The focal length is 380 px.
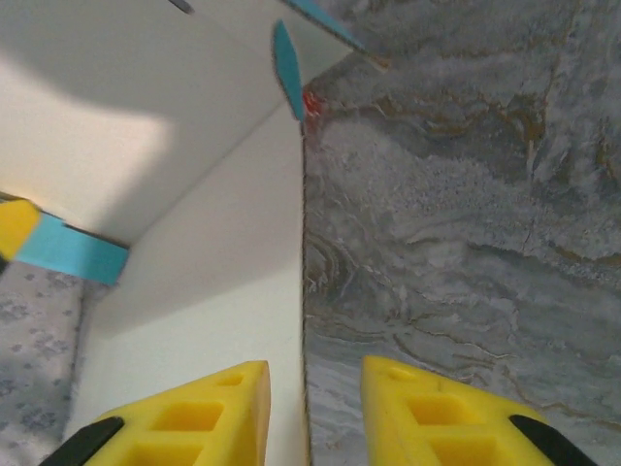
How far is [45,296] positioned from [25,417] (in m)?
0.19

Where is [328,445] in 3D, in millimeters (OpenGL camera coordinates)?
(11, -146, -261)

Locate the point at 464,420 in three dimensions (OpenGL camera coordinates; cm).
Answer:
(2.8, -3.4, -6.9)

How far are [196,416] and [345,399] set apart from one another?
0.20 m

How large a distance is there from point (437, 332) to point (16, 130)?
0.25 meters

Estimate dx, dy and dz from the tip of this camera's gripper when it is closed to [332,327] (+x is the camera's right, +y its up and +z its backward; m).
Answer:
(0.014, -0.033, -0.183)

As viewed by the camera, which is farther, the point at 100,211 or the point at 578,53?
the point at 100,211

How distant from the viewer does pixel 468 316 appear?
21.2cm

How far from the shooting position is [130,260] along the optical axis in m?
0.26

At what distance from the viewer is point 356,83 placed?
0.30 m

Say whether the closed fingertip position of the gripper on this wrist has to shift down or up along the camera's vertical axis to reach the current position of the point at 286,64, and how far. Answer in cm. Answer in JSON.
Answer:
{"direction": "up", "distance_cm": 9.2}

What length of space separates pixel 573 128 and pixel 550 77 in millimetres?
34

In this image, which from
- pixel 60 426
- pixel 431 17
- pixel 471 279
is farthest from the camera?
pixel 60 426

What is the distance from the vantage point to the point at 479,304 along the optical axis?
209 millimetres

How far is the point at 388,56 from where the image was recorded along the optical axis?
0.29m

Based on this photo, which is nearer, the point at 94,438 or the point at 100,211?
the point at 94,438

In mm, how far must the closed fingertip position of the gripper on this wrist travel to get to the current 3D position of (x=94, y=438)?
49

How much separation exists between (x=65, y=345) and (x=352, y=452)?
0.62m

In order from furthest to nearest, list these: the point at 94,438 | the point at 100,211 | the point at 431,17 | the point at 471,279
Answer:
the point at 431,17 → the point at 100,211 → the point at 471,279 → the point at 94,438

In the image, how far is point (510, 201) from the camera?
207 millimetres

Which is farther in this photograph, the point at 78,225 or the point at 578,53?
the point at 78,225

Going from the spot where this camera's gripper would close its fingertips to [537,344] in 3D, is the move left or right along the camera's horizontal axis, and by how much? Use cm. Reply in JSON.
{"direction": "right", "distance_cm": 11.1}

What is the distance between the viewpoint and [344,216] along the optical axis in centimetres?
28.7

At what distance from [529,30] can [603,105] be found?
0.07 meters

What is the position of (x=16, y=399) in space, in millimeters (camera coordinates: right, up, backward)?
(-471, -265, -600)

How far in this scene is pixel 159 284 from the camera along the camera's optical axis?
0.694 feet

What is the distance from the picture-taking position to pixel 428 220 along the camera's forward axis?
240mm
